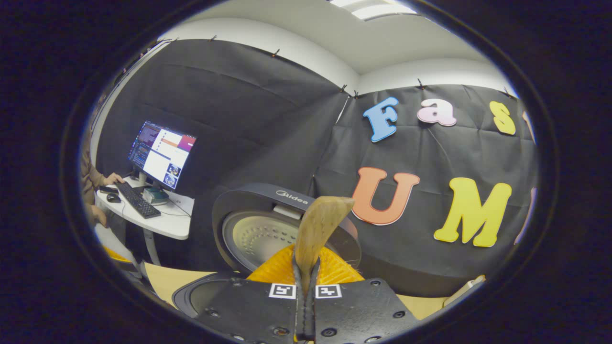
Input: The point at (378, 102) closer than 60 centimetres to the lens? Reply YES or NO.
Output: NO
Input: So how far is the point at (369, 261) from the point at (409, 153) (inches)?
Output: 25.7 inches
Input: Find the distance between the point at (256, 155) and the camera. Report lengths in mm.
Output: 960 millimetres
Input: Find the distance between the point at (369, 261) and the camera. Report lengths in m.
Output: 0.621 metres
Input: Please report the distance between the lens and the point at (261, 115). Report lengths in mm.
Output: 972 millimetres
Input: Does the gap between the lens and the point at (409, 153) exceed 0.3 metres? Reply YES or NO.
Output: YES
